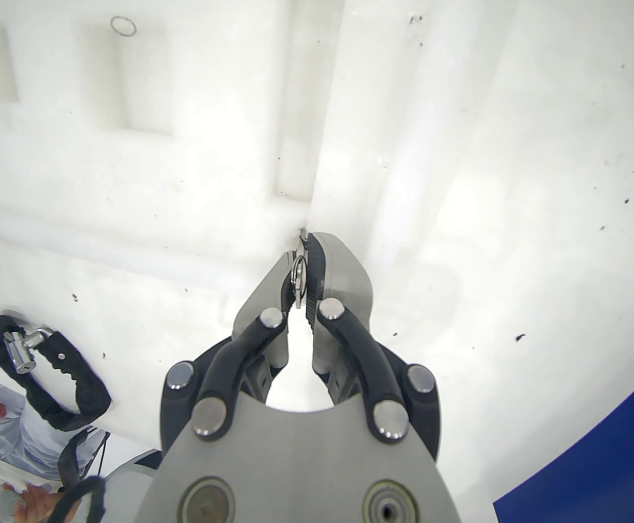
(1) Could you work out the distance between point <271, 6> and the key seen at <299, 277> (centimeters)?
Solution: 11.6 cm
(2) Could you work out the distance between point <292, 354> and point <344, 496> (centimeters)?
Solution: 17.6 cm
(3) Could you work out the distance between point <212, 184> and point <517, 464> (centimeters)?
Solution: 41.3 cm
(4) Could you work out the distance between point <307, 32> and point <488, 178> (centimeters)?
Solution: 12.0 cm
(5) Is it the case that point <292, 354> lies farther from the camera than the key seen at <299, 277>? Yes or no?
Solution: Yes
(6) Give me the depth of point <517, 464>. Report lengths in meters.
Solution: 0.258 m
